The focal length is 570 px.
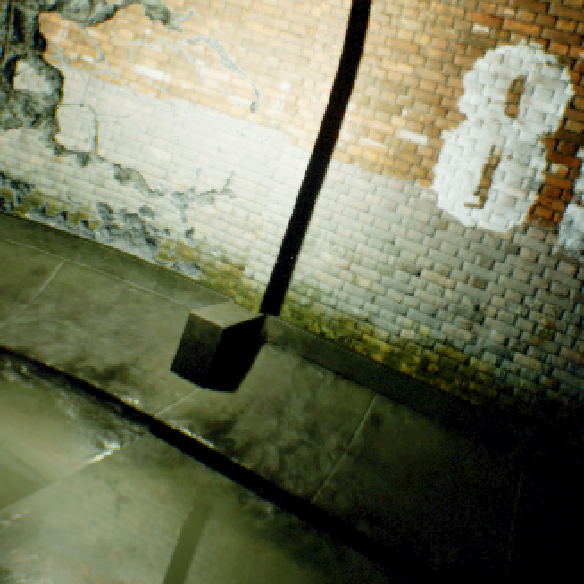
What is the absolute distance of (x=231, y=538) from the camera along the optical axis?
363 cm

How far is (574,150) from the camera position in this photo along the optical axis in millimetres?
4342

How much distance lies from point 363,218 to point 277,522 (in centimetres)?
252

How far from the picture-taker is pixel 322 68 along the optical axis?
190 inches

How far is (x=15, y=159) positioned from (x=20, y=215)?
1.83 ft

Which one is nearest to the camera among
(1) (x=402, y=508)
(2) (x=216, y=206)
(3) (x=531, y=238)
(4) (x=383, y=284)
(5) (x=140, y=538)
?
(5) (x=140, y=538)

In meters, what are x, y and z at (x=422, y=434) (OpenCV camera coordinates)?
(1.07, 1.11, 4.82)

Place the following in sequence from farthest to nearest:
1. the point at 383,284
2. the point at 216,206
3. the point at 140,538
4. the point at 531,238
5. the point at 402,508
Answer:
the point at 216,206
the point at 383,284
the point at 531,238
the point at 402,508
the point at 140,538

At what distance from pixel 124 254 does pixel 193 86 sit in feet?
5.93

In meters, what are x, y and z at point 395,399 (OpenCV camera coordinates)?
(0.91, 0.88, 5.10)

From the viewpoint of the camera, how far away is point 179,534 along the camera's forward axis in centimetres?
352

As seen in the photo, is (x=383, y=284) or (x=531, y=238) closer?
(x=531, y=238)

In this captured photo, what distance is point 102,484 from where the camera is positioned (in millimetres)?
3713

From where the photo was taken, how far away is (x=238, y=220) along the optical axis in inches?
220

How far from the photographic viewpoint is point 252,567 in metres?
3.47

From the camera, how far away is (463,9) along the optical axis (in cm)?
427

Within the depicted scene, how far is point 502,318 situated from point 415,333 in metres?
0.75

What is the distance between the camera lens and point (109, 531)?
133 inches

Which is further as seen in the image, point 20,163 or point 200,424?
point 20,163

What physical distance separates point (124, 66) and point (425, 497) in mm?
4681

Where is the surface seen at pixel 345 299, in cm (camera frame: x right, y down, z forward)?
(50, 3, 529)

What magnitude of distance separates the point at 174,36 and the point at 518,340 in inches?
168
